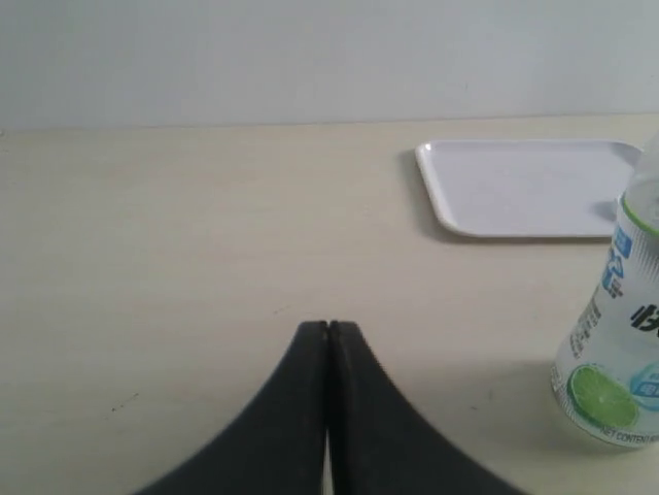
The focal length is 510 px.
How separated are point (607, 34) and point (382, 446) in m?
0.706

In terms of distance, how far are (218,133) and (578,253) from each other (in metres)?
0.431

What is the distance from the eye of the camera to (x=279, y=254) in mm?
439

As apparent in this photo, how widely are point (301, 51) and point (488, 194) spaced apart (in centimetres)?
28.3

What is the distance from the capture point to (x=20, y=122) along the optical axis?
641 mm

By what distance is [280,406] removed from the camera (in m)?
0.077

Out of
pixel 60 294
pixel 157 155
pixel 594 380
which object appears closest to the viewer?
pixel 594 380

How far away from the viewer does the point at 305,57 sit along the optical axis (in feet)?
2.034

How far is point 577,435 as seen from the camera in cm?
29.7

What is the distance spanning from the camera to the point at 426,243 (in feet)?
1.481

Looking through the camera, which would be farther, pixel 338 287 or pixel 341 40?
pixel 341 40

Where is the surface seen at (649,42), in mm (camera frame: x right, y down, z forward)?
(402, -227, 640)

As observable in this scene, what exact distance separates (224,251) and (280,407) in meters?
0.376

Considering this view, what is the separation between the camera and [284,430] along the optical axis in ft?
0.232

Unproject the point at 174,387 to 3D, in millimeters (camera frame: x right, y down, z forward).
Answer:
(-98, 104, 327)

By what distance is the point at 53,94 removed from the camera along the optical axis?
2.042 ft

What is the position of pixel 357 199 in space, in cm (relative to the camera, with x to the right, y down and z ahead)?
(3.1, -2.6, 51.4)

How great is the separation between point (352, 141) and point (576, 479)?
0.435 meters

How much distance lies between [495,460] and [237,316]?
19.6 centimetres

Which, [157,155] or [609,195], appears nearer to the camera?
[609,195]

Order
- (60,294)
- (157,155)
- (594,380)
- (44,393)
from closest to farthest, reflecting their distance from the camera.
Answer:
(594,380)
(44,393)
(60,294)
(157,155)

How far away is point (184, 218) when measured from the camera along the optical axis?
1.593 ft
